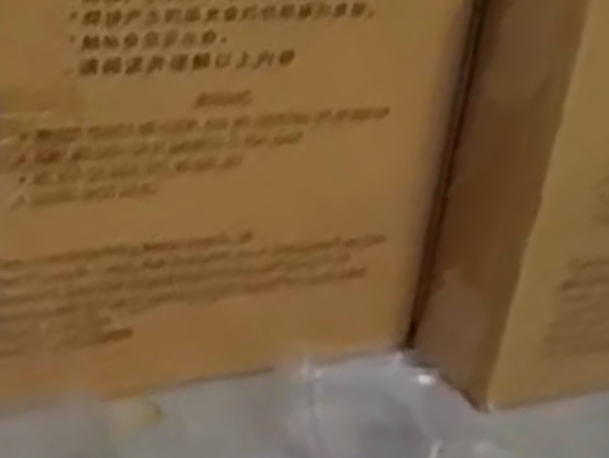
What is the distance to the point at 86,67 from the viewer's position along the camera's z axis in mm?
555

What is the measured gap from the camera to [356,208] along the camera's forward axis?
0.672 m

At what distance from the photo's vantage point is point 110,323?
63.3 cm

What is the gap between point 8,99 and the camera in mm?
536

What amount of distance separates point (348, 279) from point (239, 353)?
0.075 meters

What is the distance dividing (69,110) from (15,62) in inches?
1.64

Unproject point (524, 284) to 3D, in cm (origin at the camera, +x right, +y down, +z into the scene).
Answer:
(11.6, 2.9, 66.7)

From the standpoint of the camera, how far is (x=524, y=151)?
642mm

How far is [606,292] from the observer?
2.285ft

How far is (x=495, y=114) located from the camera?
658 mm

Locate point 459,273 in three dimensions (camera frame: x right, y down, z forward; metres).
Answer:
(0.086, 0.025, 0.701)

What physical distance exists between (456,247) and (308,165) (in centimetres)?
11.0

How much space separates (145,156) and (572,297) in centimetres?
25.4

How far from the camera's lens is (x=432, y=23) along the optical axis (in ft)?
2.073

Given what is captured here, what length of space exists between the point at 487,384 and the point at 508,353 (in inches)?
0.86

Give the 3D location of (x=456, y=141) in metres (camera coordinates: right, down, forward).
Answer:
(0.082, -0.048, 0.679)

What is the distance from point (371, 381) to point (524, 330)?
0.299 feet

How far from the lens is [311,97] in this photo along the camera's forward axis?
624mm
